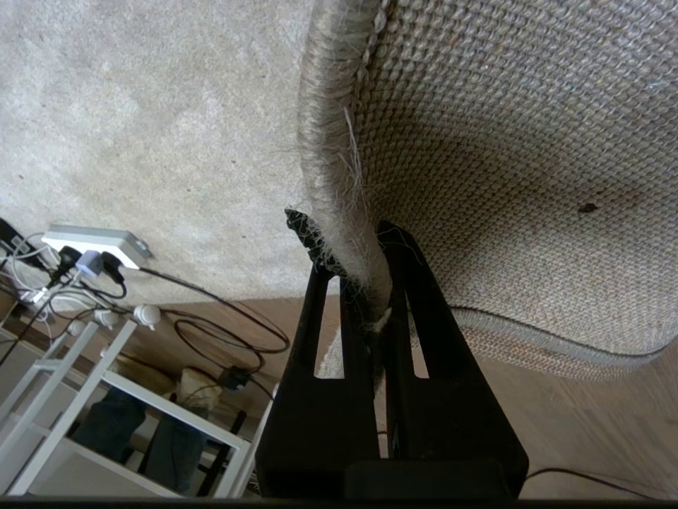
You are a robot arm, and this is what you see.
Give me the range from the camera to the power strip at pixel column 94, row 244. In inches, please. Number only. 26.7
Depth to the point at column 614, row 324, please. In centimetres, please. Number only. 19.6
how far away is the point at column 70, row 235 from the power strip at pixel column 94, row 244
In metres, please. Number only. 0.058
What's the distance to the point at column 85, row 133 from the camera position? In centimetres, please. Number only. 48.9
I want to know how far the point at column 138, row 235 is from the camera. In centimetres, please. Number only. 66.4
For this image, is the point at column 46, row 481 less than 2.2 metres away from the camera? yes
